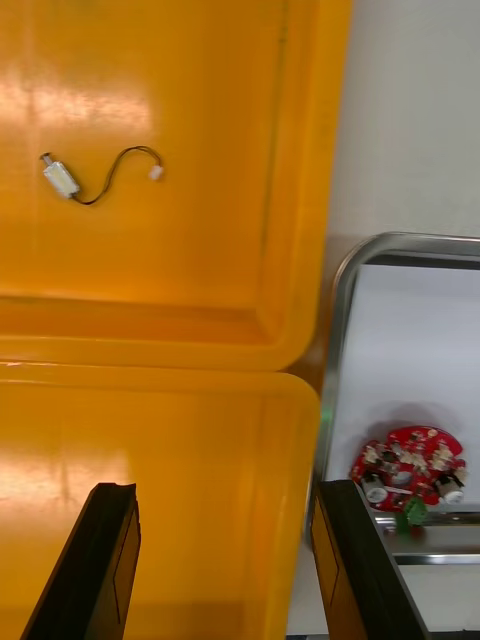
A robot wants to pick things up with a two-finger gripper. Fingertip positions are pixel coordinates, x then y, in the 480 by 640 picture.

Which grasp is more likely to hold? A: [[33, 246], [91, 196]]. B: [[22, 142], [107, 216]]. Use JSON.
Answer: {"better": "B", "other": "slips"}

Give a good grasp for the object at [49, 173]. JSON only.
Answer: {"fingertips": [[46, 198], [85, 162]]}

